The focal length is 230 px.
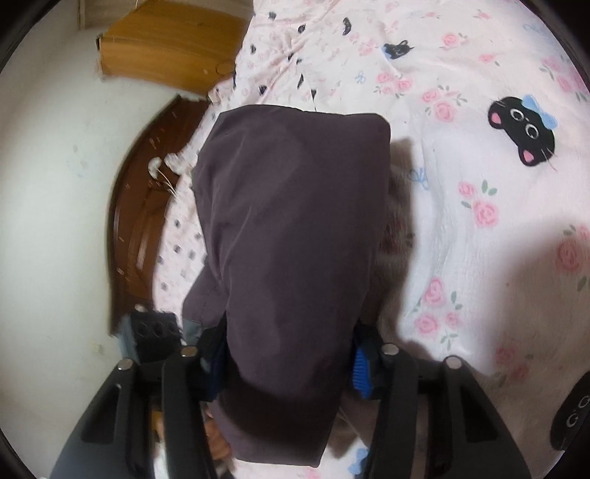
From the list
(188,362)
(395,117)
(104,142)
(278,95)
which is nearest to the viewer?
(188,362)

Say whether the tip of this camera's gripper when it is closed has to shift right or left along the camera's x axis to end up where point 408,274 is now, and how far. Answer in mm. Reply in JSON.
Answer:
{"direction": "right", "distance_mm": 52}

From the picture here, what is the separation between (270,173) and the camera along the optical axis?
3.71 inches

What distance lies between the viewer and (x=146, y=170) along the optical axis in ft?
3.969

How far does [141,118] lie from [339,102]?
1.675 metres

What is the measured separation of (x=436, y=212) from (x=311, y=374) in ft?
0.279

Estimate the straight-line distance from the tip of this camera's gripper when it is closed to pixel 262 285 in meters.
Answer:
0.050

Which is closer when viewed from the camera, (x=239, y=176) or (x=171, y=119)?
(x=239, y=176)

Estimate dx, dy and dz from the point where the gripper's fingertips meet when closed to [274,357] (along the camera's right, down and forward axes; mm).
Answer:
(-6, 5, -48)

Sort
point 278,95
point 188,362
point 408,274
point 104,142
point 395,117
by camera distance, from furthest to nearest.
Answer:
point 104,142 → point 278,95 → point 395,117 → point 408,274 → point 188,362

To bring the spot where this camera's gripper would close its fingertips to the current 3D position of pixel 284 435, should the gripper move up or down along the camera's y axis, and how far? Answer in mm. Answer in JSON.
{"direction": "down", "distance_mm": 47}

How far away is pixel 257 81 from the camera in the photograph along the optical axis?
1.563 feet

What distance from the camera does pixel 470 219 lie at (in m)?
0.067

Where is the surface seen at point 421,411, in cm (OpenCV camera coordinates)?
(5.7, 7.0, 6.7)

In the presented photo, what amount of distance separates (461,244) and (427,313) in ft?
0.102

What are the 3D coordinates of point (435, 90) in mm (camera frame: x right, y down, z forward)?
(83, -89, 84)

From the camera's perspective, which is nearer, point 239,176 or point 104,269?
point 239,176

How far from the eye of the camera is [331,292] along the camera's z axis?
0.276 feet

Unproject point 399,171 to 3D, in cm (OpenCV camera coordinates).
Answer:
(5.9, -4.1, 10.5)

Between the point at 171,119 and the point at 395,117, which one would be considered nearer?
the point at 395,117

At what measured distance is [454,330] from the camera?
66 millimetres

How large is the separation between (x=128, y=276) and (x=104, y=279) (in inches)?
8.00

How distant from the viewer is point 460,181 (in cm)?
7.2

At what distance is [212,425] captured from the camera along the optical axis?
194 millimetres

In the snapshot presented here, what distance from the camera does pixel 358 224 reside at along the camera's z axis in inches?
3.40

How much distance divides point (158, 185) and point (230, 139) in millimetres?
1399

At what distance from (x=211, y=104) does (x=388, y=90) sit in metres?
1.531
